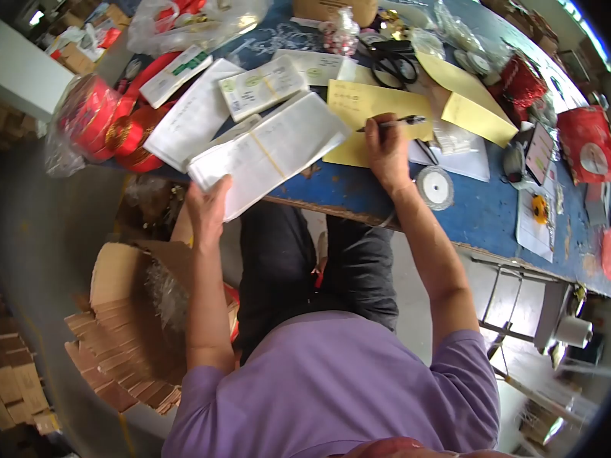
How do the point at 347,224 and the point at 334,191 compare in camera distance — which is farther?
the point at 347,224

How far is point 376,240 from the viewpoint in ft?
1.651

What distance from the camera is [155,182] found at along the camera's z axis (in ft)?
2.746

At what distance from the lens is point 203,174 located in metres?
0.342

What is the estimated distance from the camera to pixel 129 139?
334mm

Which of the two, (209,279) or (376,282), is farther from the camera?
(376,282)

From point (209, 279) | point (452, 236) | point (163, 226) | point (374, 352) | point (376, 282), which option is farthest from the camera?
point (163, 226)

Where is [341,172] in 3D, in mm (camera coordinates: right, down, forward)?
(63, -97, 394)

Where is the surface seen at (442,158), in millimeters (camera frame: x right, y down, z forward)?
(267, -134, 384)

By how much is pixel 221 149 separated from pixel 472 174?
485mm

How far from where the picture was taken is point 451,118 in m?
0.331

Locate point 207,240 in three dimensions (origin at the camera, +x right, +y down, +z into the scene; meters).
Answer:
(-0.144, 0.018, 0.325)

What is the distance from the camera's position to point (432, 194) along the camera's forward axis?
1.259ft

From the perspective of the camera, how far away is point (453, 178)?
1.273ft

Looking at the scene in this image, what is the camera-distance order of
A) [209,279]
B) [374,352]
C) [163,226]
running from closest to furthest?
[374,352] → [209,279] → [163,226]

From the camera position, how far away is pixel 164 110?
368 mm

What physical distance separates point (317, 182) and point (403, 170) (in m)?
0.147

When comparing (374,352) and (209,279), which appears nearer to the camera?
(374,352)

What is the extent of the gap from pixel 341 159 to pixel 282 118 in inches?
4.92

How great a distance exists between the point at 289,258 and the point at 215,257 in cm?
20.9

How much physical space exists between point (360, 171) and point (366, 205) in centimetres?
6.1

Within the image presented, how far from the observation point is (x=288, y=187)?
39.8 cm

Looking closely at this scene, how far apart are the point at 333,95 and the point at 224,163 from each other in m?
0.237
